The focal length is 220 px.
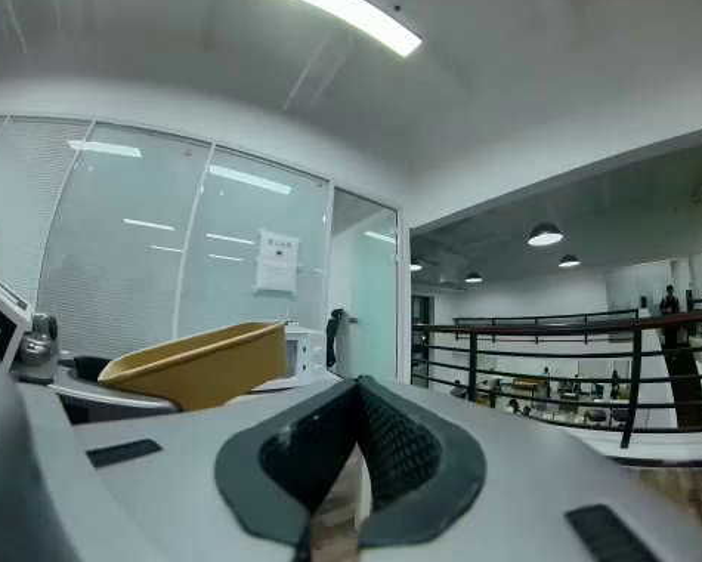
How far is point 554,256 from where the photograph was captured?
4.052 m

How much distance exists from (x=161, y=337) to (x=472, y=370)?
2.485 m

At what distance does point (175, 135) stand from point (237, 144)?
515mm

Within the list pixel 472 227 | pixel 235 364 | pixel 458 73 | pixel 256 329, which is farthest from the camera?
pixel 472 227

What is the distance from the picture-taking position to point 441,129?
2.236 meters

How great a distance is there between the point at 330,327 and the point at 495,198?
8.112 feet

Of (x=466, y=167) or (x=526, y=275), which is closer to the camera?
(x=466, y=167)

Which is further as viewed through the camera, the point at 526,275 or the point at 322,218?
the point at 526,275

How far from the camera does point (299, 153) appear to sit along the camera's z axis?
1.895 metres

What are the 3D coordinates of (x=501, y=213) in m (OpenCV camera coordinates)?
(3.038, -1.329, 3.854)

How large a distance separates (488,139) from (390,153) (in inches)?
47.89

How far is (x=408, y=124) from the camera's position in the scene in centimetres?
255.0

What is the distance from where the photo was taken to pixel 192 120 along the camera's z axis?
1375 millimetres

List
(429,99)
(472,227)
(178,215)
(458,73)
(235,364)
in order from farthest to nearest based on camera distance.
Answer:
(472,227)
(429,99)
(458,73)
(178,215)
(235,364)

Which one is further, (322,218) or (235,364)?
(322,218)

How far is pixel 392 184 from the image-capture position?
8.222 feet

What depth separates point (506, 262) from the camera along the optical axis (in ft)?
16.492

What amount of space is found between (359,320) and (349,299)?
0.339 m

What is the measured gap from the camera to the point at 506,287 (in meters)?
5.114

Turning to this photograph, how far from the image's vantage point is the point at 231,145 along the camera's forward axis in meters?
1.538

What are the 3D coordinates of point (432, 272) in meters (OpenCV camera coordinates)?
(1.916, -0.180, 5.078)

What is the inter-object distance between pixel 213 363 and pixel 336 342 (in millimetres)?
3188

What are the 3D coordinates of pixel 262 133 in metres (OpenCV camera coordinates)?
(-0.810, -1.311, 1.706)
